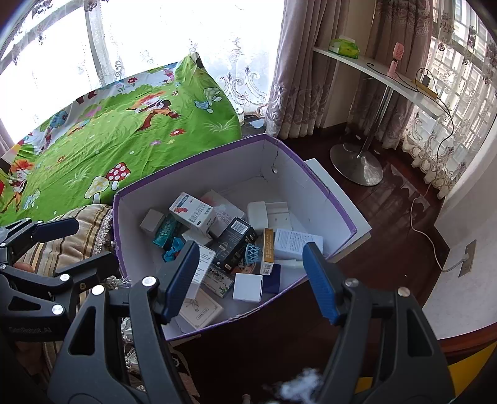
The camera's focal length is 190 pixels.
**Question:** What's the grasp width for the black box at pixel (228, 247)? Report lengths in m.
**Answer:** about 0.049 metres

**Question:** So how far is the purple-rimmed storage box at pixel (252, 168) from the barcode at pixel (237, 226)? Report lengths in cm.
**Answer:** about 15.2 centimetres

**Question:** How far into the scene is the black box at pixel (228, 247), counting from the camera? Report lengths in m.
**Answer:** about 0.280 metres

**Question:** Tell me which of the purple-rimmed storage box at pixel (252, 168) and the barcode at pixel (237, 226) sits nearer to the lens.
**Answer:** the barcode

